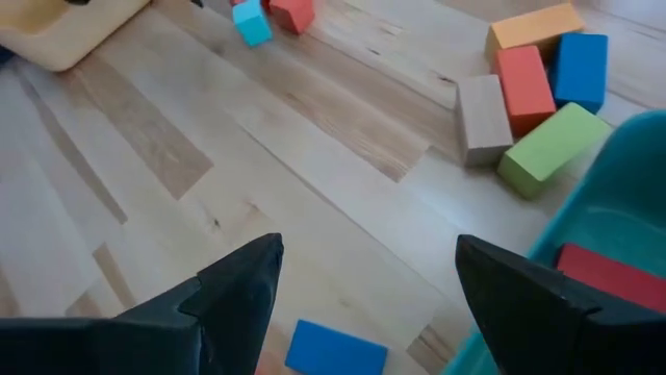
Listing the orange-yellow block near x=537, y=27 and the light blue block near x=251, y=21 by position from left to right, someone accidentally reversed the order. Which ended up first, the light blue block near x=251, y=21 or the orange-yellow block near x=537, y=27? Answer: The orange-yellow block.
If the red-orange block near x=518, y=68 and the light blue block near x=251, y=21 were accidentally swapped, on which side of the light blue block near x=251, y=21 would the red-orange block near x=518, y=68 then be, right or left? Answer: Left.
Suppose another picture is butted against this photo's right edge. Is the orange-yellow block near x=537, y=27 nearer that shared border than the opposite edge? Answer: Yes.
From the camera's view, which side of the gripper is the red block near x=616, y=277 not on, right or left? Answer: Left.
